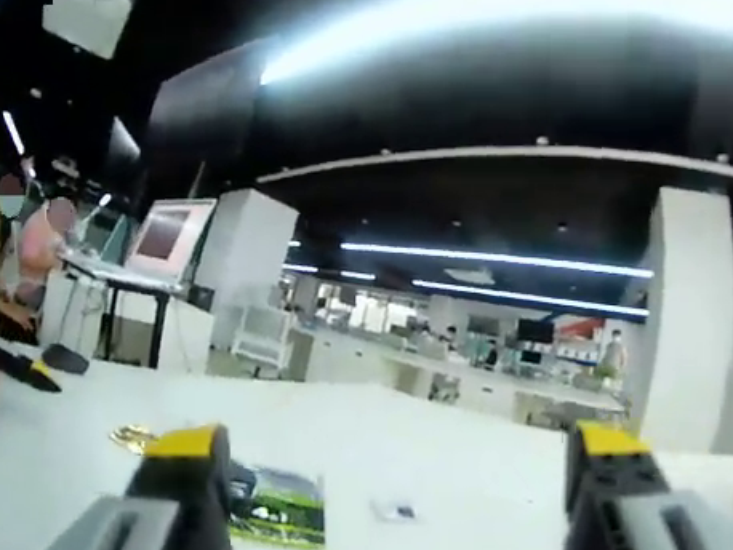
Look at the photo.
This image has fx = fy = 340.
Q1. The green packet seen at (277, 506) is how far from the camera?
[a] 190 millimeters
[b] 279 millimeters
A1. b

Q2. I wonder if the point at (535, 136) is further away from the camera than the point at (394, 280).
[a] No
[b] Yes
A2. a

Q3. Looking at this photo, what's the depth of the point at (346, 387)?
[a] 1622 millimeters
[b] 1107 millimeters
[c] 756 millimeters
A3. b

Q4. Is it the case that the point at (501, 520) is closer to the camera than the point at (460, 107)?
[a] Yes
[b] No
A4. a

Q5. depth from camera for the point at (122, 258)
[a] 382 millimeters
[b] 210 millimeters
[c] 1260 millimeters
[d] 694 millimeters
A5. c

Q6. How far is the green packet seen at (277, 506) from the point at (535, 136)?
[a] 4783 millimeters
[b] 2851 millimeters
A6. b

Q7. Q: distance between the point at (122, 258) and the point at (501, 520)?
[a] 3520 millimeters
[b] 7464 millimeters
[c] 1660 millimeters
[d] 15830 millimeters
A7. c

